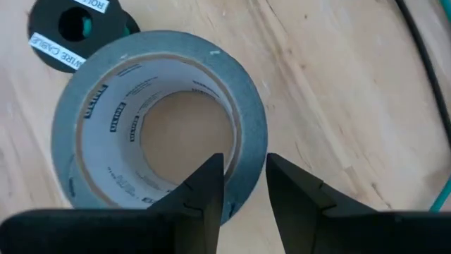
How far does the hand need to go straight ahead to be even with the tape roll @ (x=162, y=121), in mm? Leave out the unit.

77

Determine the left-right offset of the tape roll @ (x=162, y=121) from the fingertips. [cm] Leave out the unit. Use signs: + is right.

-6.1

